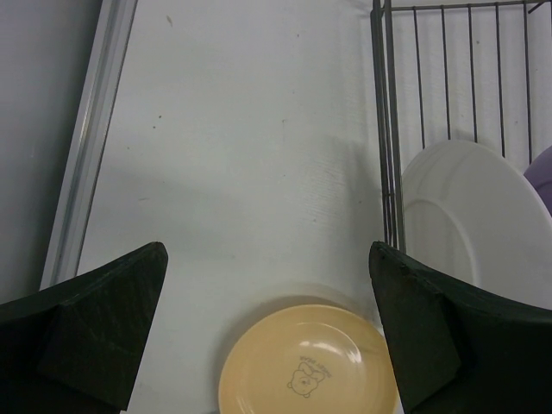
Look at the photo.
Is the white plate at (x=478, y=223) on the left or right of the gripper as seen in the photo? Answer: The answer is right.
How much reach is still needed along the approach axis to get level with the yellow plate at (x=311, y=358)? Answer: That'd be 3.1 cm.
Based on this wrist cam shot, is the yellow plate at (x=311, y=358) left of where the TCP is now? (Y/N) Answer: N
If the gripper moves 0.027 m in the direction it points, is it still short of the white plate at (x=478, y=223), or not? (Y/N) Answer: Y
